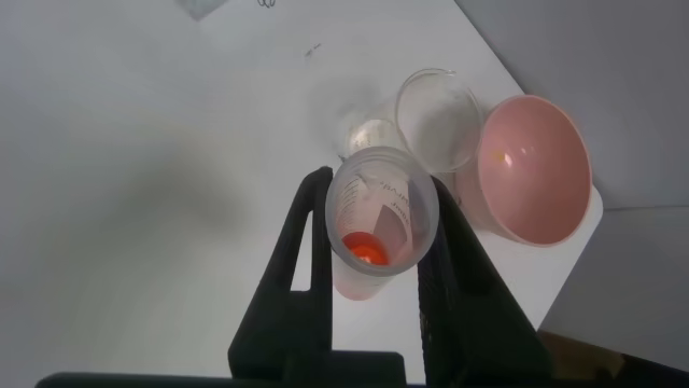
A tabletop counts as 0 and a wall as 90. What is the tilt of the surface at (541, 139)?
roughly 63 deg

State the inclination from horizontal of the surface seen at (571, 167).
roughly 70 deg

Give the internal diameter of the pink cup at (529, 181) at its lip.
roughly 143 mm

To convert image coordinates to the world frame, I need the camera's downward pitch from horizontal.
roughly 68 deg

